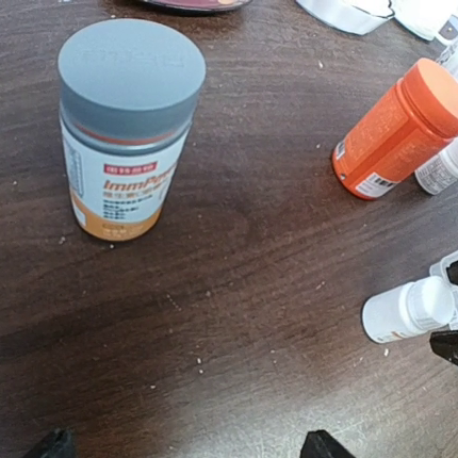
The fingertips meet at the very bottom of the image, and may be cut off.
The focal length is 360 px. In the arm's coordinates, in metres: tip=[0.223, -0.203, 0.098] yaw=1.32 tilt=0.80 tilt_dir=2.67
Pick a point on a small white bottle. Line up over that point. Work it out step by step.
Small white bottle: pixel (416, 308)
Spot straight below the gripper: (153, 424)
Error right in the image ≈ 0.139 m
Error up in the image ≈ 0.055 m
Image right, in the arm's axes = (cos(yaw), sin(yaw)) = (cos(1.32), sin(1.32)) = (0.248, 0.969)
Image up, in the arm's axes = (-sin(yaw), cos(yaw)) = (-0.969, 0.248)
Move = error right * image right + error up * image up = 0.139 * (0.248, 0.969) + 0.055 * (-0.969, 0.248) = (-0.019, 0.148) m
New position = tip + move = (0.223, -0.203) + (-0.019, 0.148) = (0.204, -0.055) m
Length of the move = sqrt((-0.019)^2 + 0.148^2) = 0.149 m
Lined up already (within 0.02 m)? 0.149 >= 0.02, so no
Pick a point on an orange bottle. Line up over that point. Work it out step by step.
Orange bottle: pixel (426, 111)
Spot straight below the gripper: (153, 424)
Error right in the image ≈ 0.136 m
Error up in the image ≈ 0.157 m
Image right, in the arm's axes = (cos(yaw), sin(yaw)) = (cos(1.32), sin(1.32)) = (0.248, 0.969)
Image up, in the arm's axes = (-sin(yaw), cos(yaw)) = (-0.969, 0.248)
Move = error right * image right + error up * image up = 0.136 * (0.248, 0.969) + 0.157 * (-0.969, 0.248) = (-0.118, 0.171) m
New position = tip + move = (0.223, -0.203) + (-0.118, 0.171) = (0.105, -0.032) m
Length of the move = sqrt((-0.118)^2 + 0.171^2) = 0.208 m
Lined up already (within 0.02 m)? 0.208 >= 0.02, so no
